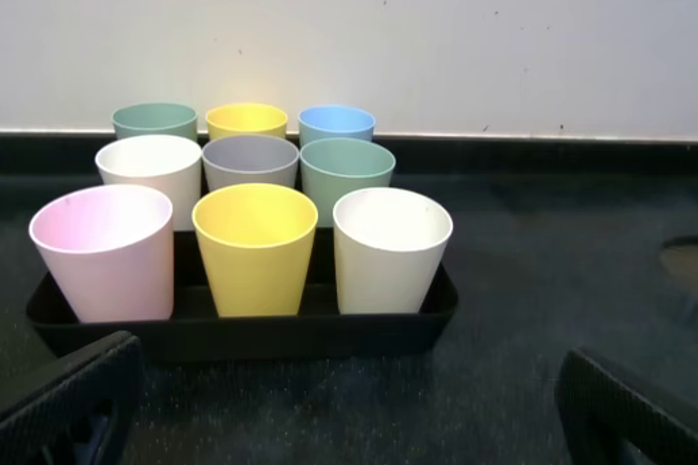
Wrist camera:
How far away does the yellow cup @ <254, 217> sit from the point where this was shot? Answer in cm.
It's roughly 30.3 cm from the lens.
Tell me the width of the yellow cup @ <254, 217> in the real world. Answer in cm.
Approximately 6.4 cm.
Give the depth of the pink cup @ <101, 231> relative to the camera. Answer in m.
Close to 0.275 m.
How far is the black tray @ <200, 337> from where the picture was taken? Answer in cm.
That's 26.1 cm.
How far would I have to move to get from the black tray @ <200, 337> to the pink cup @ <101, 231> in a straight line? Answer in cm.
Around 9.3 cm.
